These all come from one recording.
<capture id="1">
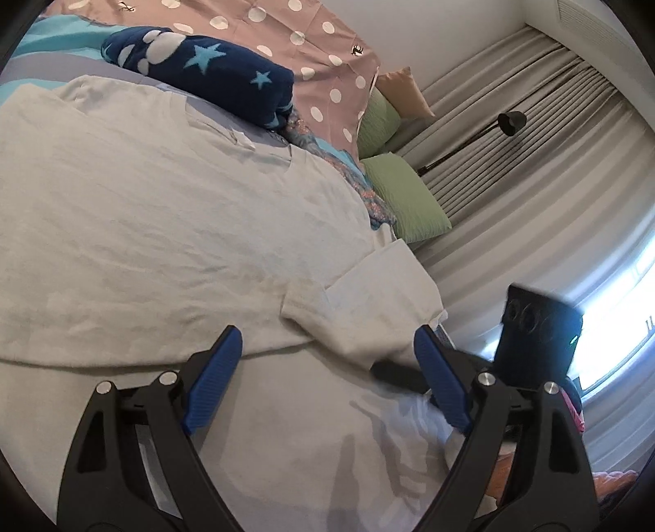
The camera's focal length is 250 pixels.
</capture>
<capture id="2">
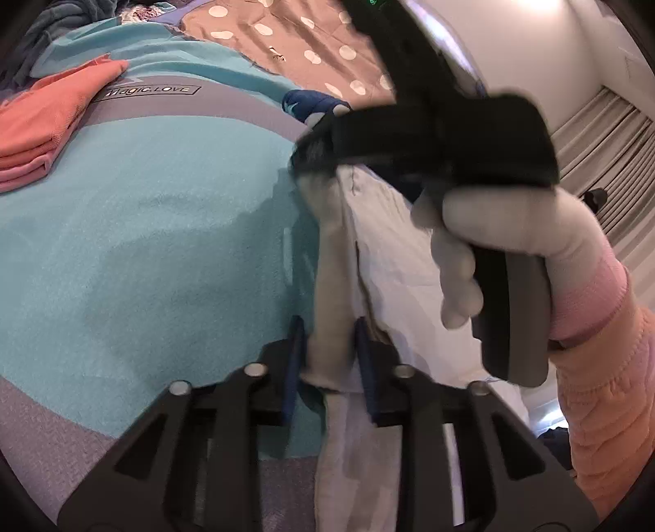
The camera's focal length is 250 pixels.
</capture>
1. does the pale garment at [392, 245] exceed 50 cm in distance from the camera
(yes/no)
No
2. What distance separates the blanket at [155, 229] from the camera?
About 10.3 cm
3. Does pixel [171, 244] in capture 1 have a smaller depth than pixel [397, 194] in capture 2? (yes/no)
Yes
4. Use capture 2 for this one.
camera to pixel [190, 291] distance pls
About 9.7 cm
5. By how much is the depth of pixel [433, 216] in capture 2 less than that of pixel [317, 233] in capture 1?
14.4 cm
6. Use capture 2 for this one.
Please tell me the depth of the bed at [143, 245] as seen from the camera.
About 9.5 cm
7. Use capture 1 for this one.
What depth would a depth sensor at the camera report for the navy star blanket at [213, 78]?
About 23.6 cm
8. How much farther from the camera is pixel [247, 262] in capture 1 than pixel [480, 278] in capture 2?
6.2 cm
